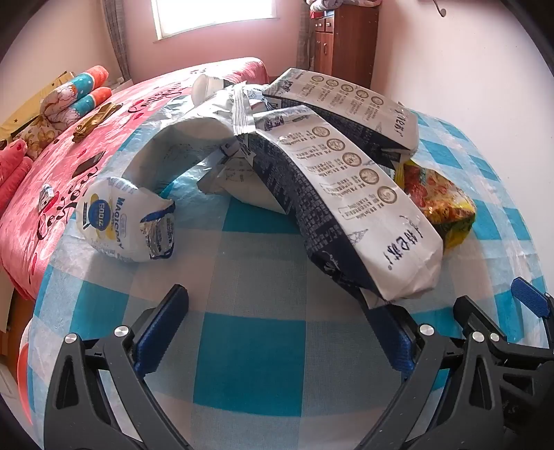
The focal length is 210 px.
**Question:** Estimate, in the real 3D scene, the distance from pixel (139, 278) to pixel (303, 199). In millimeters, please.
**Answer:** around 117 mm

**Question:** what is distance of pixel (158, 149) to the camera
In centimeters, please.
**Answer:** around 11.4 cm

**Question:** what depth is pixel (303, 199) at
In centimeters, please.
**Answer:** around 9.6 cm

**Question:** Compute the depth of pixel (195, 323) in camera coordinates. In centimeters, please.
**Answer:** around 10.5 cm

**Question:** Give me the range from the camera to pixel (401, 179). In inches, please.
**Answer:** around 5.5 in

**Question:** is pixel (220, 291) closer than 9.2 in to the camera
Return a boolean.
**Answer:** true

